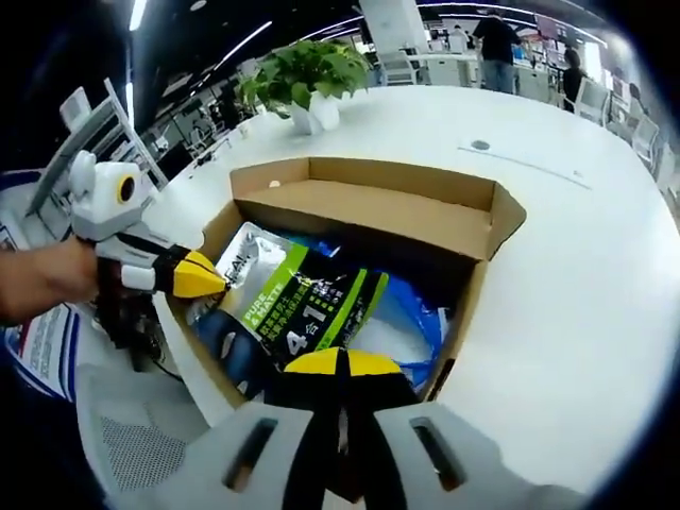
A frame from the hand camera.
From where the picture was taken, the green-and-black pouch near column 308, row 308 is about 14.5 cm away.
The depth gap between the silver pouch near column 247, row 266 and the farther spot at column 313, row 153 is 32.2 cm.
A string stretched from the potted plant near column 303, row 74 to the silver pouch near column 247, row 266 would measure 51.7 cm.
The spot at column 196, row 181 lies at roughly 80.2 cm from the camera.
